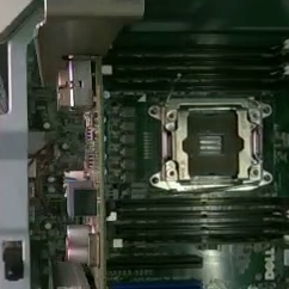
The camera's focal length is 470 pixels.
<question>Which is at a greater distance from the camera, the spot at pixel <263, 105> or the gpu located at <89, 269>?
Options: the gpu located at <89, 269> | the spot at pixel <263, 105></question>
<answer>the spot at pixel <263, 105></answer>
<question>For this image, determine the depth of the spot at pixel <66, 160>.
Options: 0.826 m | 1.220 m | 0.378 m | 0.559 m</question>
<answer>0.378 m</answer>
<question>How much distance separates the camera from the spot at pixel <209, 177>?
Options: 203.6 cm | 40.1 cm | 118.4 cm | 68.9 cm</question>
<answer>40.1 cm</answer>
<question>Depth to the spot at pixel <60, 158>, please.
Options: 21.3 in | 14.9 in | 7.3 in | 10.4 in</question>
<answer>14.9 in</answer>
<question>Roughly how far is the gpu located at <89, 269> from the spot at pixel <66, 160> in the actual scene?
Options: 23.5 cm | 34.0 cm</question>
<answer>23.5 cm</answer>
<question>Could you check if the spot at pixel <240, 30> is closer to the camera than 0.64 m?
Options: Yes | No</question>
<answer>Yes</answer>
